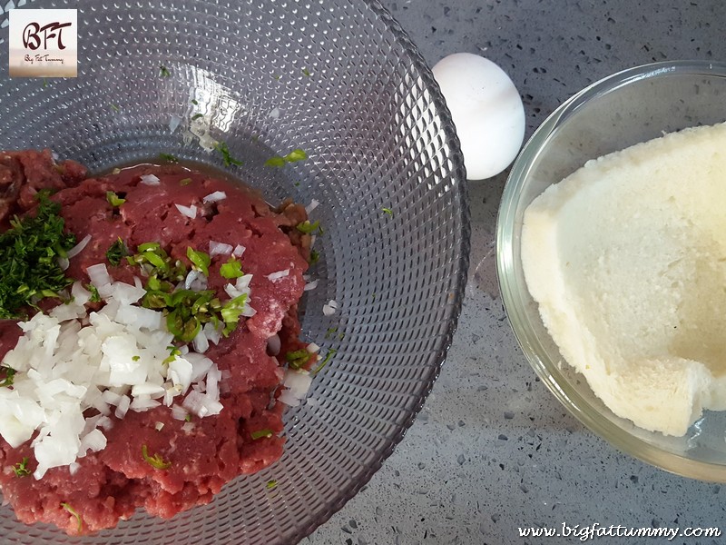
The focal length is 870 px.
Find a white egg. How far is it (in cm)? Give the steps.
Pixel: (482, 112)
Opposite edges: (462, 53), (501, 171)
Span in pixels = √((501 - 462)² + (171 - 53)²) = 124 px
Actual span ≈ 5.3 cm
Depth = focal length · actual span / span in pixels = 870 · 5.3 / 124 = 37.2 cm
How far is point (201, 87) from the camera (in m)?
0.380
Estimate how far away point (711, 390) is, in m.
0.344
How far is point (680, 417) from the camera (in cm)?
34.3
